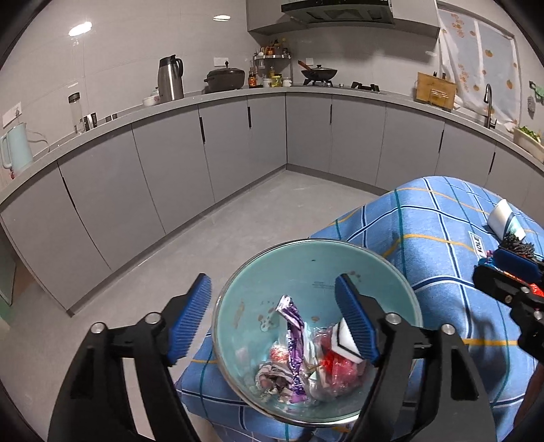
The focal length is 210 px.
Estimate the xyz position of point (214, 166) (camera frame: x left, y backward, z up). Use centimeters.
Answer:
(35.6, -122.9, 35.5)

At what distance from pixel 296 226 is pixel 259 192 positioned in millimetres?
488

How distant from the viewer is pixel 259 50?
1.681 metres

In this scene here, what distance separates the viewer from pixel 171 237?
1168mm

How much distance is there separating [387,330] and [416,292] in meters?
0.178

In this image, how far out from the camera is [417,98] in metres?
1.202

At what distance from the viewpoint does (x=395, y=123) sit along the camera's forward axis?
1116 millimetres

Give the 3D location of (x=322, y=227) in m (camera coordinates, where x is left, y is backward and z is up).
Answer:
(-0.299, -1.238, -0.021)

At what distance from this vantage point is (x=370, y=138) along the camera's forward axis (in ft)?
4.256

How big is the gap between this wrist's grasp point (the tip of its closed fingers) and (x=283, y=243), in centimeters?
13.8

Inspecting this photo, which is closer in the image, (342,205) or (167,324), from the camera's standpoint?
(167,324)

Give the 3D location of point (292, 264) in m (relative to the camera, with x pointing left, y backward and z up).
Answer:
(-0.028, -0.283, -0.055)

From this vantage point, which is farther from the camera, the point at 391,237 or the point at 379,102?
the point at 379,102

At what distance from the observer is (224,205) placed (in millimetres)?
1458

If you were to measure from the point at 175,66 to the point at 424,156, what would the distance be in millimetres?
1587

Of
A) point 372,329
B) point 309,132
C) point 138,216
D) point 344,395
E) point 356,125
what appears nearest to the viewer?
point 372,329

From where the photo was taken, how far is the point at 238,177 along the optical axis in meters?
1.440

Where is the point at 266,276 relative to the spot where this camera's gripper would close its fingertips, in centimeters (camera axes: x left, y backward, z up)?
(0.7, -14.0, -3.5)

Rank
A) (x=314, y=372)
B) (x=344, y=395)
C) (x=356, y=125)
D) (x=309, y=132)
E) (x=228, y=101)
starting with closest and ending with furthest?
(x=344, y=395) < (x=314, y=372) < (x=228, y=101) < (x=356, y=125) < (x=309, y=132)

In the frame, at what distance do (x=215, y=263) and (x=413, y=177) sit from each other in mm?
1415

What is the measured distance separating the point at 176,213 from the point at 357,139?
4.327 ft

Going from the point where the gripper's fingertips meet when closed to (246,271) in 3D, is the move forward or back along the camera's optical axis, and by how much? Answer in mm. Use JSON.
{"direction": "forward", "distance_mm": 108}

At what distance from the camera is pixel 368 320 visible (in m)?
0.073

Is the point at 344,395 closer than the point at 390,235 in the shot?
Yes

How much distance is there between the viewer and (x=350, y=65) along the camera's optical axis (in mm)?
1450

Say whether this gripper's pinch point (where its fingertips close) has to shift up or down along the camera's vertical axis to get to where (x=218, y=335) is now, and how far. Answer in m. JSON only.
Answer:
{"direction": "down", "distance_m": 0.070}

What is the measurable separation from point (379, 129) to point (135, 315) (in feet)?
5.949
